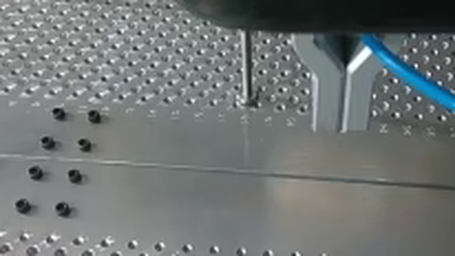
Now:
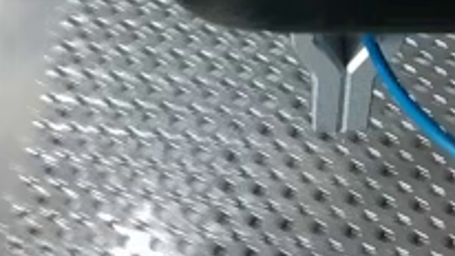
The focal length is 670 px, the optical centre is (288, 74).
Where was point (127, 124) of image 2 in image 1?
out of view
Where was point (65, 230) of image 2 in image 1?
out of view
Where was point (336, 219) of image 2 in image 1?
out of view
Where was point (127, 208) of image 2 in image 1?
out of view
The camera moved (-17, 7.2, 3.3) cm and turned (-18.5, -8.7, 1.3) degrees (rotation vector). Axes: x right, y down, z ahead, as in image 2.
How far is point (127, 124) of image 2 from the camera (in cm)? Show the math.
Same point in image 1: out of view, so can't triangulate
Depth ≈ 45.4 cm
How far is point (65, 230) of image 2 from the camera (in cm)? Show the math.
Same point in image 1: out of view, so can't triangulate
Depth ≈ 43.0 cm
